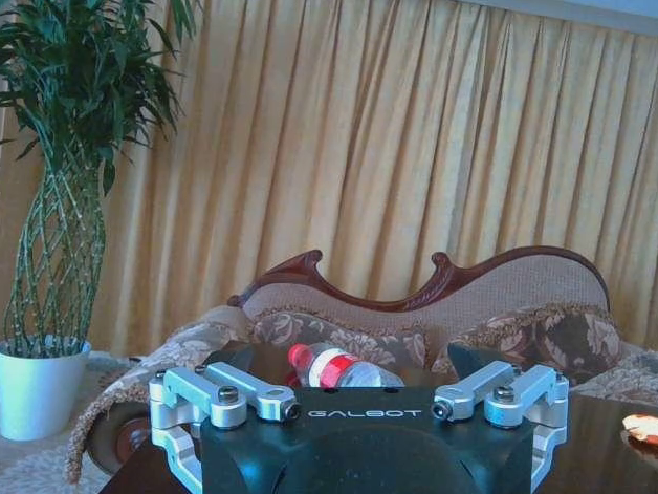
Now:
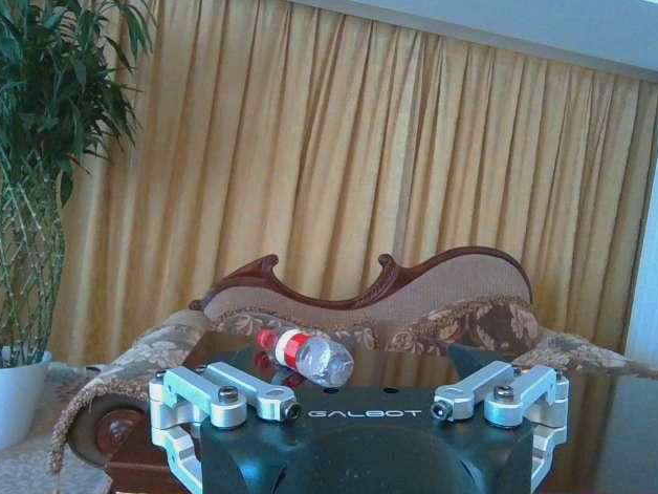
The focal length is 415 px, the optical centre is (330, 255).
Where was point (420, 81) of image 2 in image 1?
[483, 62]
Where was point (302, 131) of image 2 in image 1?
[351, 118]
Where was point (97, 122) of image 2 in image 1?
[141, 109]
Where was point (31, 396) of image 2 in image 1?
[70, 387]
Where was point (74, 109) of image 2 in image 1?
[115, 94]
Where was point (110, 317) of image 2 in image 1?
[152, 309]
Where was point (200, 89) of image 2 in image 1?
[246, 75]
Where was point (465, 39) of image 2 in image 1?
[537, 13]
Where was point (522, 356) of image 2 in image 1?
[601, 375]
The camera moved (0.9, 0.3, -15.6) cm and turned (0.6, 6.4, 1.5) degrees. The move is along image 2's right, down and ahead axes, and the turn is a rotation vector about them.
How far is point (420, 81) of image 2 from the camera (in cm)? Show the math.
Match in image 1: (483, 62)
Lens distortion: small
Without the rotation = (483, 62) rotated by (-0.6, -6.4, -1.5) degrees = (427, 70)
Disparity in y = 70 - 81 = -11 px
Pixels from centre = 70 - 255 = -185 px
Depth = (focal length · move down - pixels from centre · move ahead) / disparity = (415 · 0.3 - (-185) · (-15.6)) / (-11) = (124.5 - 2886) / (-11) = -2761.5 / (-11) = 251.0 cm
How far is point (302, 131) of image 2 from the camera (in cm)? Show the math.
Match in image 1: (351, 118)
Lens distortion: small
Without the rotation = (351, 118) rotated by (-0.6, -6.4, -1.5) degrees = (301, 123)
Disparity in y = 123 - 131 = -8 px, too small to triangulate
Depth by eye ≈ 244.2 cm
